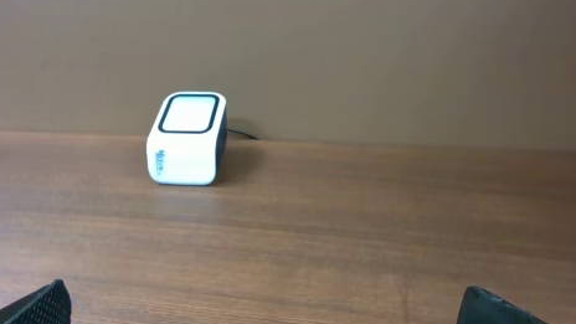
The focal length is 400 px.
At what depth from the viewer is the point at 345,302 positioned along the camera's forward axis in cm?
34.2

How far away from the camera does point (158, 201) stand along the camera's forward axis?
0.480 metres

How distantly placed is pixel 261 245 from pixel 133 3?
40.2 centimetres

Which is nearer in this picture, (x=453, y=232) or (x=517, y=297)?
(x=517, y=297)

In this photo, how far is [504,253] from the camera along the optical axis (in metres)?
0.401

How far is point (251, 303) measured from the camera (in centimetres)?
33.8

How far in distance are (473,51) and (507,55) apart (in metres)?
0.044

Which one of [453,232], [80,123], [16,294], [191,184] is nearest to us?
[16,294]

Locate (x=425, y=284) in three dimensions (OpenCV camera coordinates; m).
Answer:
(0.120, 0.108, 0.362)

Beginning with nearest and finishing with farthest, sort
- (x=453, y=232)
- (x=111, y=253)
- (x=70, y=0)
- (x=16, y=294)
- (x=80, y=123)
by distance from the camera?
(x=16, y=294), (x=111, y=253), (x=453, y=232), (x=70, y=0), (x=80, y=123)

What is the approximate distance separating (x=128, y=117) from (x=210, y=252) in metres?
0.354

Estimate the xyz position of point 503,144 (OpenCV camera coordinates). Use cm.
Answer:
(31.8, -2.6, 61.3)

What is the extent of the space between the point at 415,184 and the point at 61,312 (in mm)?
482

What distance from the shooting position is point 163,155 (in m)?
0.497

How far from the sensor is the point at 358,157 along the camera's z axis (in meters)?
0.590

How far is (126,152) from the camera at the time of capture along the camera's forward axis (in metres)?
0.602

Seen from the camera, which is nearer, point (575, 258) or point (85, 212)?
point (575, 258)

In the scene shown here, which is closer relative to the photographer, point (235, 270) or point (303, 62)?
point (235, 270)

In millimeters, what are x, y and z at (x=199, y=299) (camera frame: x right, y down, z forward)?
(-76, 118, 341)

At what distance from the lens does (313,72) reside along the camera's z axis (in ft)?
1.931

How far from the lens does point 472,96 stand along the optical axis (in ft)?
1.916

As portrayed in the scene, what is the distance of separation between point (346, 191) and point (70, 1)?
1.590 ft

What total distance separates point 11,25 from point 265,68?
403 millimetres
